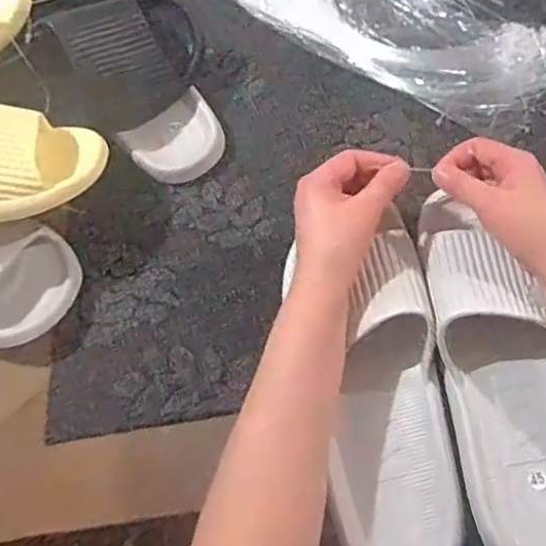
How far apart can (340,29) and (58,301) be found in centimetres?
38.5

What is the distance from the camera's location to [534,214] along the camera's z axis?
0.45 metres

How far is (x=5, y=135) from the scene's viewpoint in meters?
0.54

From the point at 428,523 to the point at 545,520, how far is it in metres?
0.08

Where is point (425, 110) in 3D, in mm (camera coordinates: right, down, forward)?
(150, -160, 592)

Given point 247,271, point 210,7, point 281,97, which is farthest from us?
point 210,7

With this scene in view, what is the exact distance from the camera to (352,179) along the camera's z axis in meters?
0.49

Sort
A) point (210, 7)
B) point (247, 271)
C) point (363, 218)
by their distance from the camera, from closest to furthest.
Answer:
point (363, 218) < point (247, 271) < point (210, 7)

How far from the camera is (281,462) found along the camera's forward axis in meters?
0.43

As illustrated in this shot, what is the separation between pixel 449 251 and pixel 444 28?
0.945 ft

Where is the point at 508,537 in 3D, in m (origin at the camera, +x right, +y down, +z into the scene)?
(0.159, 0.174, 0.437)

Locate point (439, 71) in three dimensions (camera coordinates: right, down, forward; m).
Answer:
(0.168, -0.203, 0.597)

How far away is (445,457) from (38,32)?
1.635 feet

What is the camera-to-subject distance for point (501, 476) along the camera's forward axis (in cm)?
45.3

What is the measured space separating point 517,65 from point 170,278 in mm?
394

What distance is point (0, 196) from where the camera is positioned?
528 mm

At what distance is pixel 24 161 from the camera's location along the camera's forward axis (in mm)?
535

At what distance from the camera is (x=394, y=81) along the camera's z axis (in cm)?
61.2

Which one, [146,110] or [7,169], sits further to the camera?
[146,110]

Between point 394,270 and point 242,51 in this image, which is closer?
point 394,270

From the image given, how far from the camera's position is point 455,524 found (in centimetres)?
45.4

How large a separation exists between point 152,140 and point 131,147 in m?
0.02
